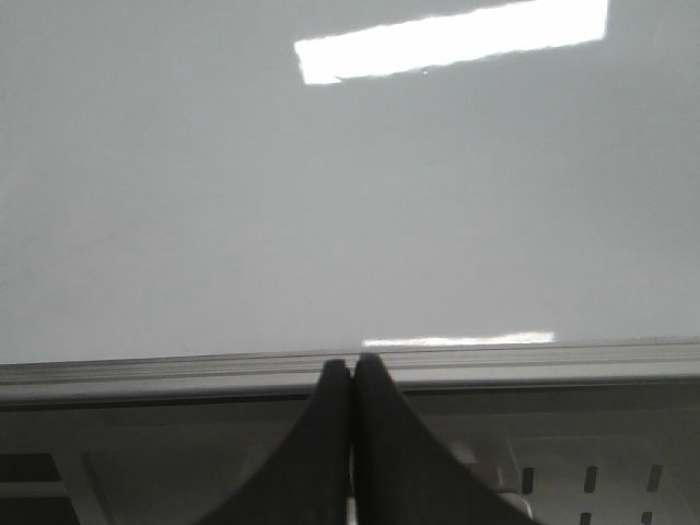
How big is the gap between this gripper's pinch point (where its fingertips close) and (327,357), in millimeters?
162

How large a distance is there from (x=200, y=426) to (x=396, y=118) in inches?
8.34

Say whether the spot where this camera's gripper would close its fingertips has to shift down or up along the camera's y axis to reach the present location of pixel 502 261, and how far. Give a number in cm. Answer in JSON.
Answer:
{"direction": "up", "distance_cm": 2.6}

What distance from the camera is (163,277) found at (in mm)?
294

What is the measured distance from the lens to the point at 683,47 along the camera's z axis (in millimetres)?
286

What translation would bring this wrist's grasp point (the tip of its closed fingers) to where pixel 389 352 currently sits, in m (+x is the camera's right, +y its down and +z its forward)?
(0.017, 0.020, 0.157)

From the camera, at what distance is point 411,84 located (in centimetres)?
29.8

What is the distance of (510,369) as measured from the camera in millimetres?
265

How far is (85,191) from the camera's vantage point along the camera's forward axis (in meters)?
0.309

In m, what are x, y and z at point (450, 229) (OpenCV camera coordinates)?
(0.051, -0.012, 0.283)

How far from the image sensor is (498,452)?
0.344m

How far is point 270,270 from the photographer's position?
0.946ft

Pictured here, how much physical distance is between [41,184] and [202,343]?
0.137 m

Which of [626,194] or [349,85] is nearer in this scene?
[626,194]

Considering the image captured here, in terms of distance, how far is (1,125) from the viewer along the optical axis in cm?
32.2

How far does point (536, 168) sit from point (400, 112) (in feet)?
0.259

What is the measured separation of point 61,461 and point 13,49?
26.2cm

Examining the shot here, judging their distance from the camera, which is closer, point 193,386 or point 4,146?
point 193,386

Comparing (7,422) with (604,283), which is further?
(7,422)

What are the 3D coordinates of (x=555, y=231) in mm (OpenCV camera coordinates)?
(103, -10, 277)

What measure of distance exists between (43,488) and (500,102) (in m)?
0.396

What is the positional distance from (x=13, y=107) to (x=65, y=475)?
240 mm

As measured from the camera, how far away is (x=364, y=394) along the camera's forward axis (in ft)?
0.311

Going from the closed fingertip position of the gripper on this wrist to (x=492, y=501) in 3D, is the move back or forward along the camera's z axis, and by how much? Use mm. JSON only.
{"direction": "back", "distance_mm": 53}

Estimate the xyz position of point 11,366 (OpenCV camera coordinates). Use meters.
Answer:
(-0.186, 0.063, 0.293)
